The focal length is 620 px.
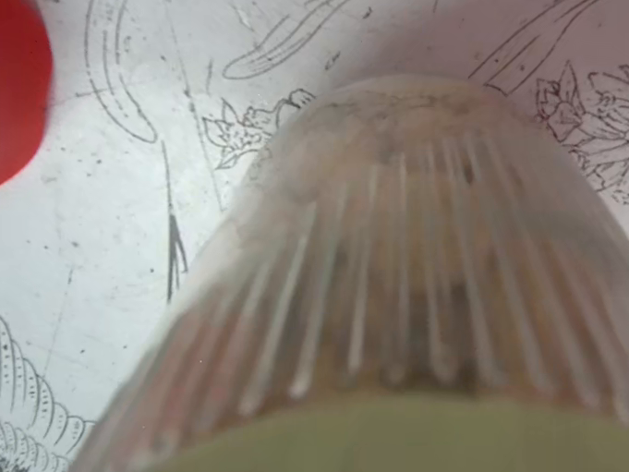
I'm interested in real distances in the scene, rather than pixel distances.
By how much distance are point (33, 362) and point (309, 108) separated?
11.0 centimetres

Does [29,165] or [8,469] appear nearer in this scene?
[29,165]

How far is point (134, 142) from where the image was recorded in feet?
0.557

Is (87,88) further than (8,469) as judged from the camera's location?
No

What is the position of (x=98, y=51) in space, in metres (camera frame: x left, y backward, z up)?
(0.052, -0.160, 0.043)

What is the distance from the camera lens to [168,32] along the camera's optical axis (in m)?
0.156

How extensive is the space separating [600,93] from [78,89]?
13.2cm

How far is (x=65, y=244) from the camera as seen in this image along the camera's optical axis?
185mm

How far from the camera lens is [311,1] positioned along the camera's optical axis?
0.147 m

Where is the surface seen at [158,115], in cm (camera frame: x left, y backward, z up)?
(3.9, -16.5, 3.0)

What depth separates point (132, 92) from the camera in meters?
0.164

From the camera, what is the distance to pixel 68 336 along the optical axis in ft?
0.650

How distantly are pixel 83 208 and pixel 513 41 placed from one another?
12.0 centimetres

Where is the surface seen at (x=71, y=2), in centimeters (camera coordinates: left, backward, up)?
(5.7, -15.6, 5.3)

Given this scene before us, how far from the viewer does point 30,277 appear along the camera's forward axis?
0.191 m

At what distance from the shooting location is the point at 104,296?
0.191 meters

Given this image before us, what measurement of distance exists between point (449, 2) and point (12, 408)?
169 millimetres

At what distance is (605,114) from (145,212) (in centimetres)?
12.4

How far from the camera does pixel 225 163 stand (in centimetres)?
16.9
